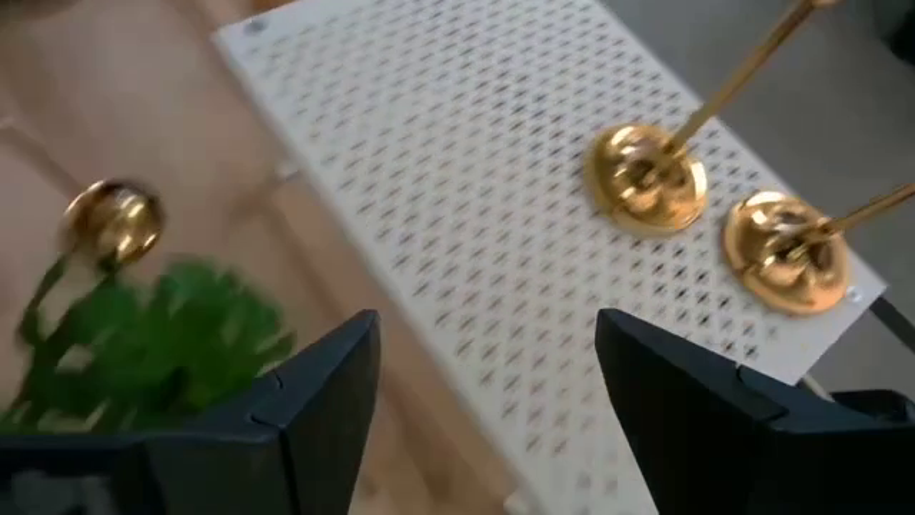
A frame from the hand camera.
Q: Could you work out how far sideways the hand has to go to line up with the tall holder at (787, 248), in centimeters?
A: right: 15.1 centimeters
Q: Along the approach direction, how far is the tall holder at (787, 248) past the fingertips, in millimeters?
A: approximately 118 millimeters
